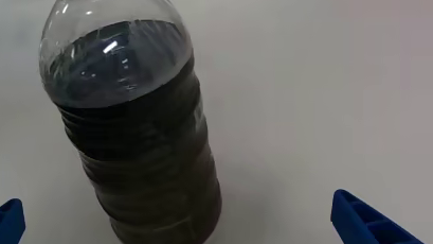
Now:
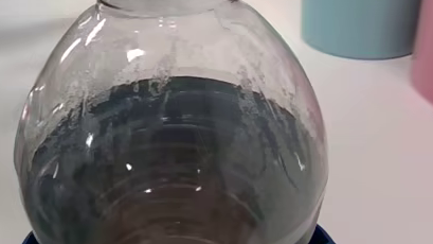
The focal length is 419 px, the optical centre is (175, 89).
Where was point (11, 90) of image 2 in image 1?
[8, 20]
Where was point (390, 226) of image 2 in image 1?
[343, 64]
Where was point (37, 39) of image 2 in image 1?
out of view
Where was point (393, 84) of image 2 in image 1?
out of view
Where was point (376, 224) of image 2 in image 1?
[333, 64]
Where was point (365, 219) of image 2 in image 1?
[324, 62]
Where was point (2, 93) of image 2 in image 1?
[1, 23]
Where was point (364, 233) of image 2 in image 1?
[324, 72]
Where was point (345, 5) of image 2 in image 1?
out of view
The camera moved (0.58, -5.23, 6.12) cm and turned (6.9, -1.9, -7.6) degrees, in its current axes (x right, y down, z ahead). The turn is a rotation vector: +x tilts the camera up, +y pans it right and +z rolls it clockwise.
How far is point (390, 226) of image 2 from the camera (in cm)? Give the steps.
Same point in image 1: (343, 64)
Lens distortion: small
With the camera's turn undone = (343, 64) rotated by (-6.9, 1.9, 7.6) degrees = (358, 138)
Disparity in y = 138 - 226 = -88 px
Pixels from centre = 138 - 89 = 49 px
Depth = (focal length * move down - pixels from centre * move ahead) / disparity = (419 * (-5.23) - 49 * 6.12) / (-88) = (-2191.37 - 299.88) / (-88) = -2491.25 / (-88) = 28.3 cm
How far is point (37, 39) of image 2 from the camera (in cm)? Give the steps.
Same point in image 1: out of view, so can't triangulate
Estimated depth ~ 62.4 cm
